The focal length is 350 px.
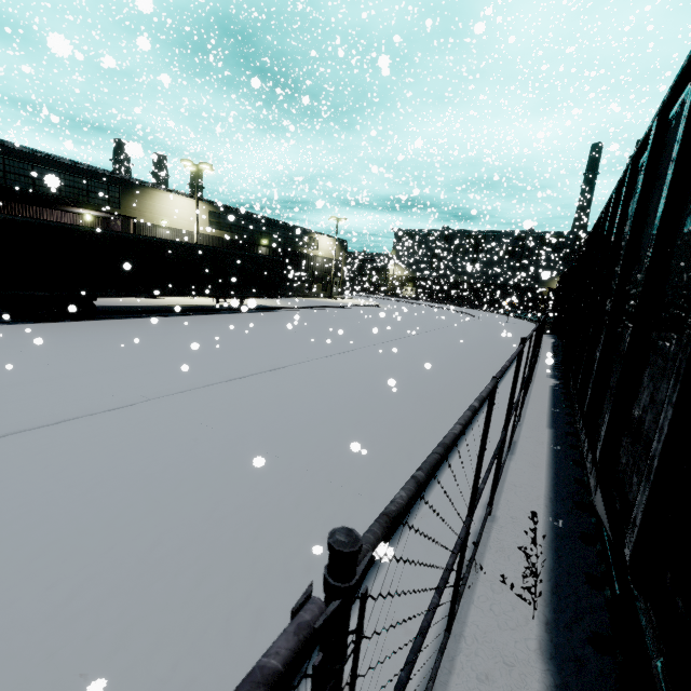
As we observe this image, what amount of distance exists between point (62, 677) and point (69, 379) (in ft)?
24.2

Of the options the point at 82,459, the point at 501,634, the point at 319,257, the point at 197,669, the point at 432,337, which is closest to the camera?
the point at 197,669

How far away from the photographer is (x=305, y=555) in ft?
10.7

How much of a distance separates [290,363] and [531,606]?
7.91 metres

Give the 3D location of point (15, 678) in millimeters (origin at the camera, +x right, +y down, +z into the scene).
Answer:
(-2003, 2022, 2098)

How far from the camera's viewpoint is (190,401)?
6.64m

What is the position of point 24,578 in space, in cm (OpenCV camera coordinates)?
(-255, 185, 274)

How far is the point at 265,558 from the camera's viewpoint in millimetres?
3166

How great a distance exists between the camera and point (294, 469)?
15.3 ft

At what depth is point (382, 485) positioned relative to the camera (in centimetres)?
448

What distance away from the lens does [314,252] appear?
4262 centimetres

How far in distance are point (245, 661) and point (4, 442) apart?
4.59 m

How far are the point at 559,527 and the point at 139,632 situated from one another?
4311 mm

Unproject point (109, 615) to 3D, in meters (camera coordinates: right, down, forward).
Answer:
(-1.73, 1.98, 2.53)

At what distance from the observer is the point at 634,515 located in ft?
5.04

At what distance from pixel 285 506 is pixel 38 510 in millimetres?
2458

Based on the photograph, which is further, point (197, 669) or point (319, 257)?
point (319, 257)

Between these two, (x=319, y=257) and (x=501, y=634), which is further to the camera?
(x=319, y=257)

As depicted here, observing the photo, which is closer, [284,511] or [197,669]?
[197,669]

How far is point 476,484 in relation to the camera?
7.39 ft

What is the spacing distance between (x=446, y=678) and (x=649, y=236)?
12.0 feet

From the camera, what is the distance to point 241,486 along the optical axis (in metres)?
4.17

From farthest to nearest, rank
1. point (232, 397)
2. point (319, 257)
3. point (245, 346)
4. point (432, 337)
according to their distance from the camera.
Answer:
point (319, 257) > point (432, 337) > point (245, 346) > point (232, 397)
